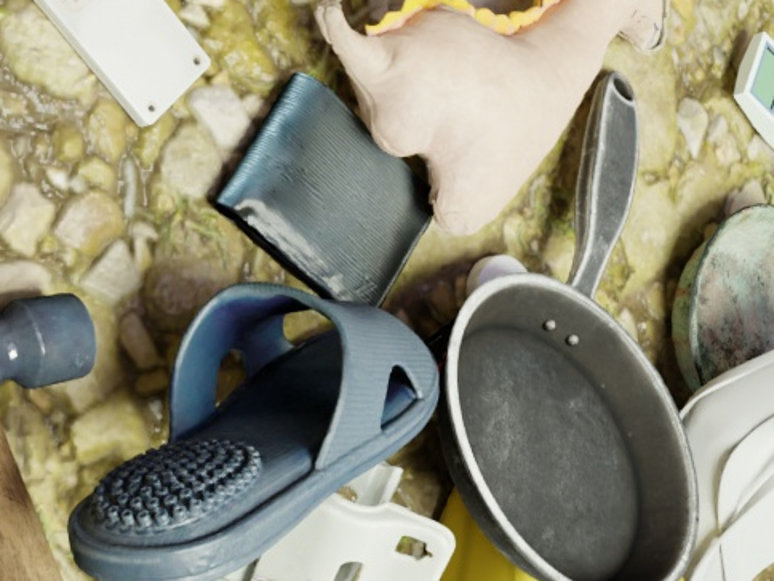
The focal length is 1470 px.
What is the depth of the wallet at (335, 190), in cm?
77.0
